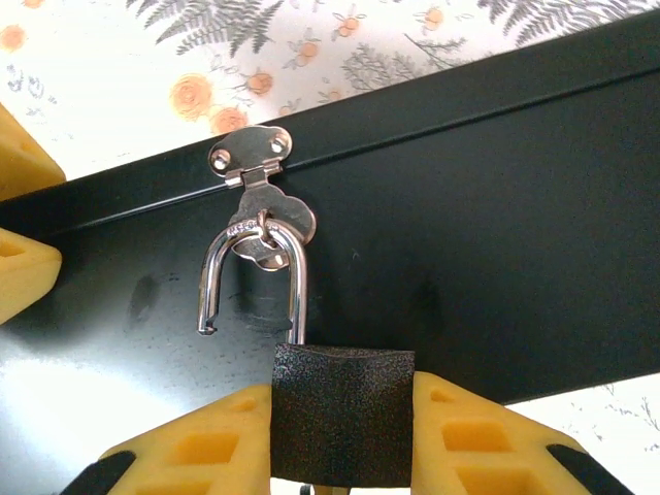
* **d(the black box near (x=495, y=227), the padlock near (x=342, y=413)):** 7 cm
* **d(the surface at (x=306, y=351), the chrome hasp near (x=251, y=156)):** 6 cm
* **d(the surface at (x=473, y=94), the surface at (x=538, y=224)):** 4 cm
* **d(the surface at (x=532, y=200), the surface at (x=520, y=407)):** 19 cm
